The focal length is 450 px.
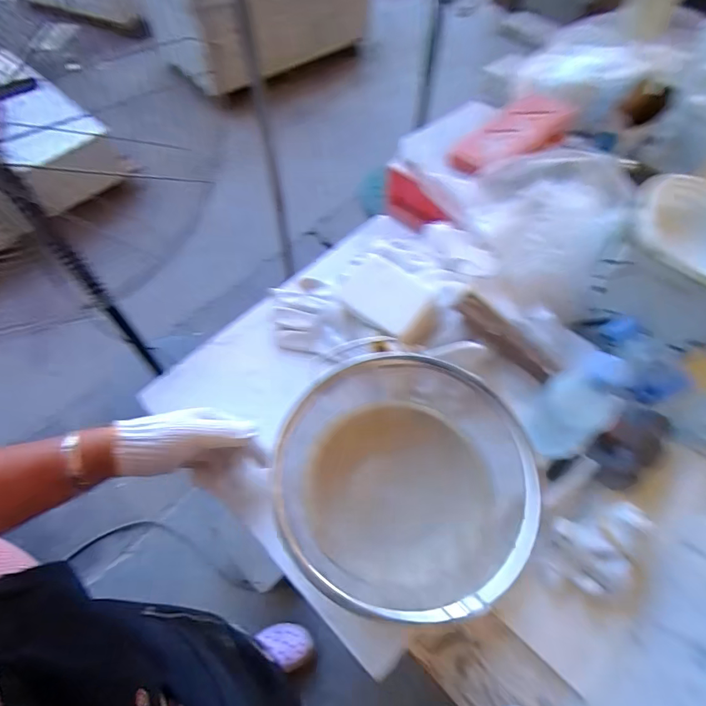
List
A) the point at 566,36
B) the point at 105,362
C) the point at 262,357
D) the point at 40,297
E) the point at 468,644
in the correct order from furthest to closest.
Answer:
the point at 105,362 > the point at 40,297 > the point at 566,36 > the point at 262,357 > the point at 468,644

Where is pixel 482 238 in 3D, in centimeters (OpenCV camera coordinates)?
(17.3, -15.3, 59.8)

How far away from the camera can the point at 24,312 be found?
3.370 ft

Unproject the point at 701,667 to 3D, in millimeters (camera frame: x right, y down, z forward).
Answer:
(351, 317, 449)

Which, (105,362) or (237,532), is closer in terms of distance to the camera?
(237,532)

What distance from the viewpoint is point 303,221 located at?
1942mm

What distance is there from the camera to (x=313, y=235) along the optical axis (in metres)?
1.935

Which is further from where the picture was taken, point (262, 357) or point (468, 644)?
point (262, 357)

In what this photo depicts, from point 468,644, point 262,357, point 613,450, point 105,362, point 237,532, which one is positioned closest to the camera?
point 468,644

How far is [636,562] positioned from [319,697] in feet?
3.292

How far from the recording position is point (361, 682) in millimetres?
1105

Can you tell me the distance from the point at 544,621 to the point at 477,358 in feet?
0.959

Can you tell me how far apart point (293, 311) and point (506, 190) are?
332 millimetres

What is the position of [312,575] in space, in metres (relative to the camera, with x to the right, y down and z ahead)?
(-0.034, 0.183, 0.367)

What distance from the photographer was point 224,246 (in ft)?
6.209

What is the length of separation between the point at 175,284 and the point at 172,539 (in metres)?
0.962

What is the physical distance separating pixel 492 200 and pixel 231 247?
4.885 ft

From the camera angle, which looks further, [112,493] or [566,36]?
[112,493]

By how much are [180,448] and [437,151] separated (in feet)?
1.758

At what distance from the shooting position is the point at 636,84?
740 millimetres

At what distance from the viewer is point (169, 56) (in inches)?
88.63

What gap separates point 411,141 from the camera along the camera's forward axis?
704 mm

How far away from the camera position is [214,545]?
50.62 inches
